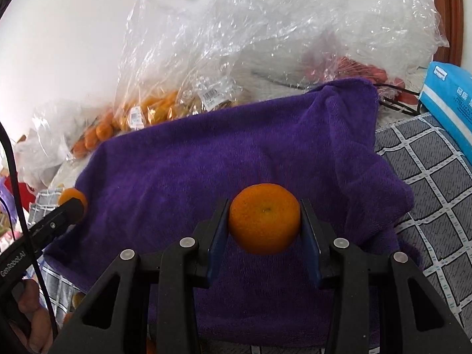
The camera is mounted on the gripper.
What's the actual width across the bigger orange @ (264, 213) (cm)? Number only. 3.7
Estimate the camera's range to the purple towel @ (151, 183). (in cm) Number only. 20.1
